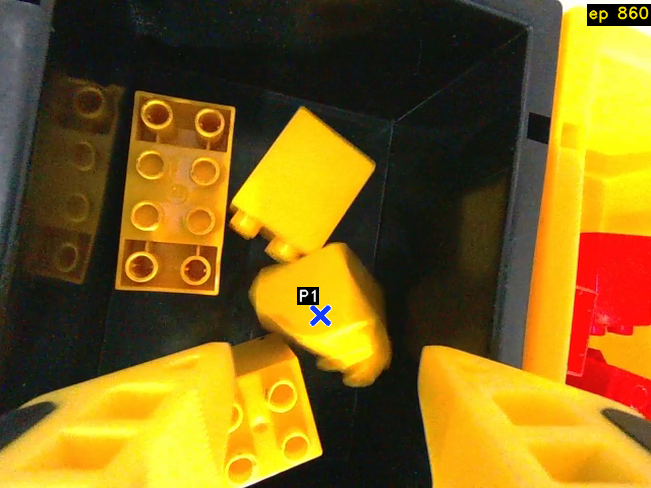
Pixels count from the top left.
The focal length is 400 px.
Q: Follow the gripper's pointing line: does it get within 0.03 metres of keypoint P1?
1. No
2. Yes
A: 2
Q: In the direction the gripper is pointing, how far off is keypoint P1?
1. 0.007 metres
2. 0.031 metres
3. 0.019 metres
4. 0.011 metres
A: 2
